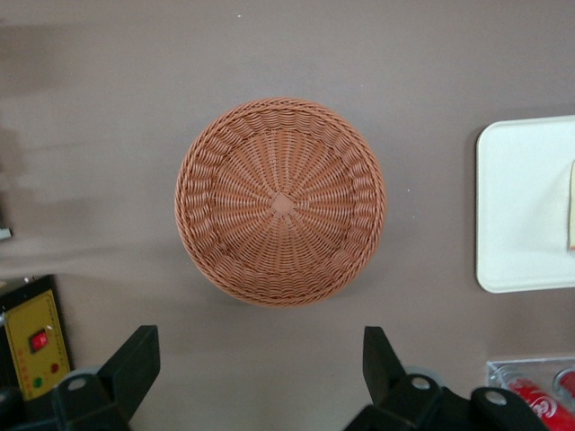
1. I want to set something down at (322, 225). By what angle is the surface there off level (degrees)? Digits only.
2
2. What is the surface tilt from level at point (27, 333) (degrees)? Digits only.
88
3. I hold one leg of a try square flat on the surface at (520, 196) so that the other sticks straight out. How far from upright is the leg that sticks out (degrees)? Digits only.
0
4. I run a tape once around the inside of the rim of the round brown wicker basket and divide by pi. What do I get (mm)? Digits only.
272
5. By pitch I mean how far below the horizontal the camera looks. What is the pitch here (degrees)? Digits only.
82
